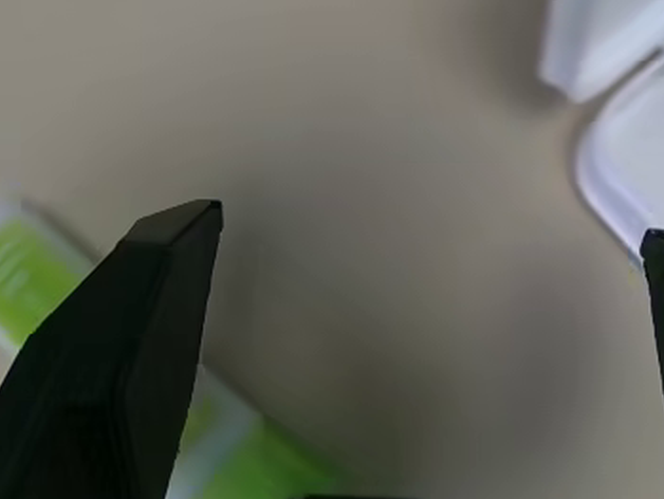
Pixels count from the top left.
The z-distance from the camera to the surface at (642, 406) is 0.160 m.
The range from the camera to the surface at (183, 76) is 0.186 m.
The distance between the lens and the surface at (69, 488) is 0.080 m.
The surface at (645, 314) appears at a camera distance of 0.164 m.
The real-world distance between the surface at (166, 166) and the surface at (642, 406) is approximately 0.122 m.
